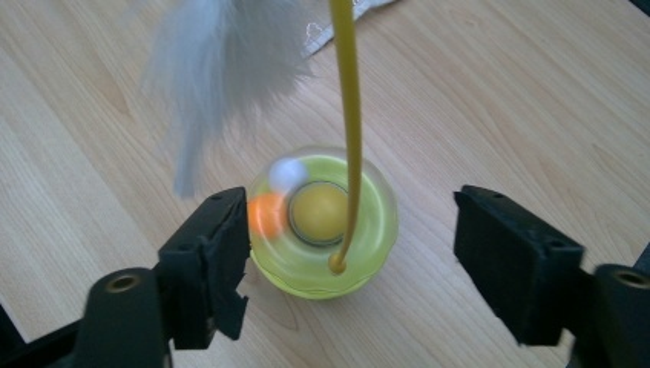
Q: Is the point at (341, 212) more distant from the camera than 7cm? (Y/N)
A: Y
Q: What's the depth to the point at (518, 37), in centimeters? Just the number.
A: 32.2
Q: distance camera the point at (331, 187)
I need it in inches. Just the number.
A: 7.0
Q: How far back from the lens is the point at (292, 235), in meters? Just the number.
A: 0.174
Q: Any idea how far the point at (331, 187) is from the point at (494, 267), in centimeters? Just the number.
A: 10.6
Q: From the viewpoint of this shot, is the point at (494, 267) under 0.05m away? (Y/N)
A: N
